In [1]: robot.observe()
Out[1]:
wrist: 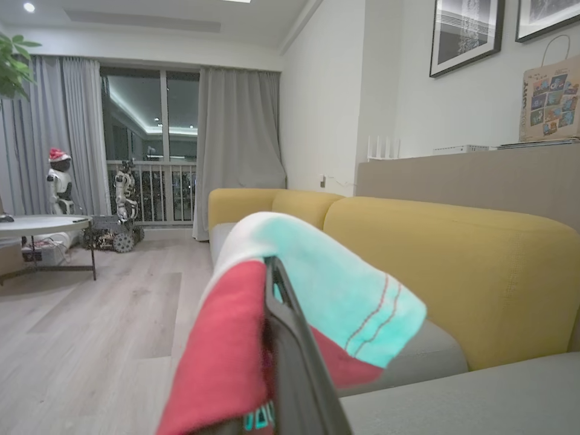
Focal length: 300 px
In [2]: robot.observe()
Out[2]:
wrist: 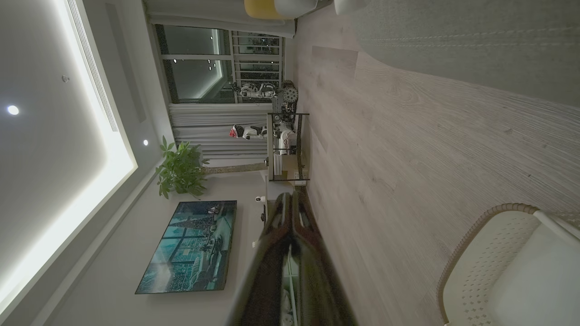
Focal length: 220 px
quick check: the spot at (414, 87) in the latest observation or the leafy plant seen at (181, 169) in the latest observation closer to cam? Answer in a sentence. Pretty sure it's the spot at (414, 87) in the latest observation.
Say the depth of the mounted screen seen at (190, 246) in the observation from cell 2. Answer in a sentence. I'd say 2.26m.
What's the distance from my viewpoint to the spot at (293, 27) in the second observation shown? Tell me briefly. 3.07m or so.
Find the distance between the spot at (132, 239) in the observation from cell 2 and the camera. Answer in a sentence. The depth is 2.50m.
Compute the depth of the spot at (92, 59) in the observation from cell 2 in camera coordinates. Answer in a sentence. The depth is 2.67m.
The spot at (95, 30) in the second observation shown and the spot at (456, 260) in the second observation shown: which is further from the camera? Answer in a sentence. The spot at (95, 30) in the second observation shown, it's more distant.
